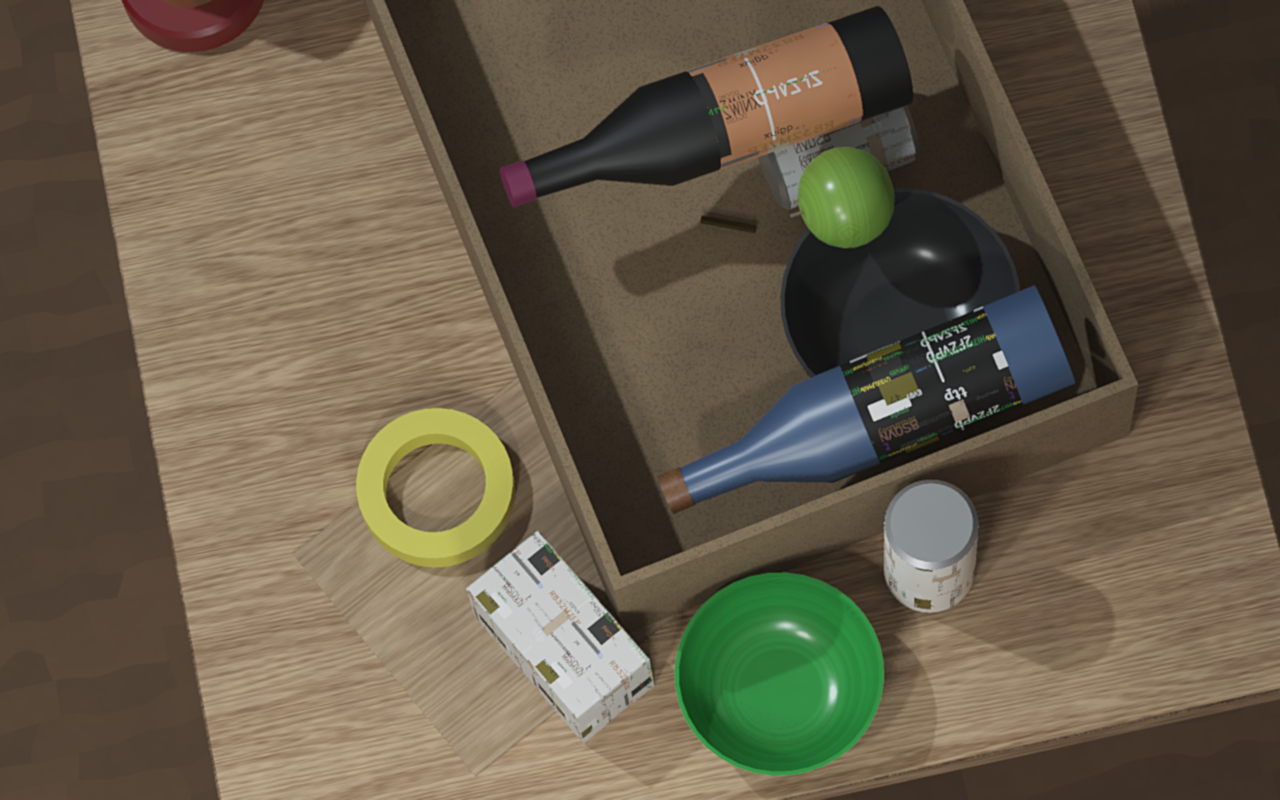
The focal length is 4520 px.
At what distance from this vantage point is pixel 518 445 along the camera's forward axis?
3340 millimetres

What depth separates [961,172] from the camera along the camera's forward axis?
3.387m

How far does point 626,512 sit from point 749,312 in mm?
179

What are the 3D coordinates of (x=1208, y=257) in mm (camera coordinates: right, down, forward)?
(539, -135, 4282)

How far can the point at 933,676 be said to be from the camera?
327.2 centimetres

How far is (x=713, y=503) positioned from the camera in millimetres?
3315

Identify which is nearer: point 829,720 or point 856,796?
point 829,720

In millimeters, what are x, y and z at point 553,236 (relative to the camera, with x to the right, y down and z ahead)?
(-65, -123, 3387)

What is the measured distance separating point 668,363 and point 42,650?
107.4 cm

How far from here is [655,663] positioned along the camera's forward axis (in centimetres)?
328.5

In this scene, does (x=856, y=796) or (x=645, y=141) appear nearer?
(x=645, y=141)

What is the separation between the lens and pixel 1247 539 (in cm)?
329.2

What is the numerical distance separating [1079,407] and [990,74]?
26.2 cm

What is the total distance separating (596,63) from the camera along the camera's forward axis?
342.9 cm

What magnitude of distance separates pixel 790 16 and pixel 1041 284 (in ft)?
0.940

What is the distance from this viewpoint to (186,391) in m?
3.368

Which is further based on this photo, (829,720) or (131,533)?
(131,533)
